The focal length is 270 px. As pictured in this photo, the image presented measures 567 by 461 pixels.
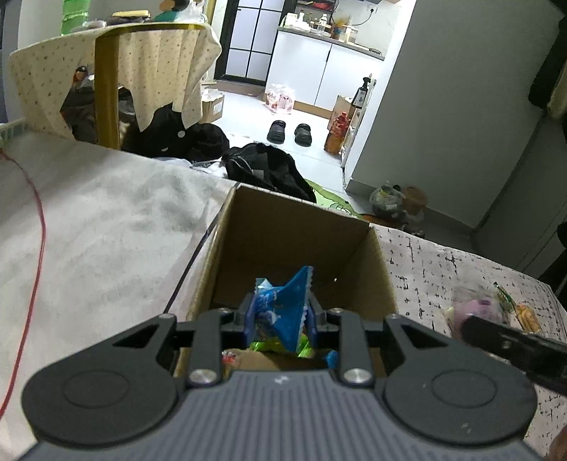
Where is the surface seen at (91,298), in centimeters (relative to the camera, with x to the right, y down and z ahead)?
(-21.1, 6.9, 23.2)

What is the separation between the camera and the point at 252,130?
171.8cm

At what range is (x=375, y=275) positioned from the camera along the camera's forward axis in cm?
24.1

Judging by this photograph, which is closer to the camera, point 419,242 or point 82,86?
point 419,242

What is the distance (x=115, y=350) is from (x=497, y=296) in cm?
49.4

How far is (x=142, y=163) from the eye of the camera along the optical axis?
16.34 inches

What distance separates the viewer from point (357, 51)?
1.812m

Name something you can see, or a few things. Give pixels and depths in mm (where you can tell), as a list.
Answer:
- plain white blanket [106, 227]: 306 mm
- open cardboard box [385, 280]: 221 mm
- red cord [42, 228]
- blue snack packet [284, 309]: 137 mm
- dark bar [514, 346]
- green wrapper [273, 346]

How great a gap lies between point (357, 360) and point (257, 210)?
0.216 m

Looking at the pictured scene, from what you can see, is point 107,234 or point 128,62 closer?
point 107,234

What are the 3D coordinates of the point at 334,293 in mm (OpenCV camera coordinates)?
(63, 67, 304)

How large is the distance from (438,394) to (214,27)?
324.8 centimetres

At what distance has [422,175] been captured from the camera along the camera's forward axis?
1.252m

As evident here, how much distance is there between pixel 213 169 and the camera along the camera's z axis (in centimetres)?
100.6

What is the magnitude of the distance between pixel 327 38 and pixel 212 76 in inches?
55.70

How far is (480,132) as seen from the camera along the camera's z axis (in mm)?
1002

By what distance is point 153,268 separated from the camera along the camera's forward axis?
284 mm

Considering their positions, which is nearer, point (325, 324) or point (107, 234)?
point (325, 324)
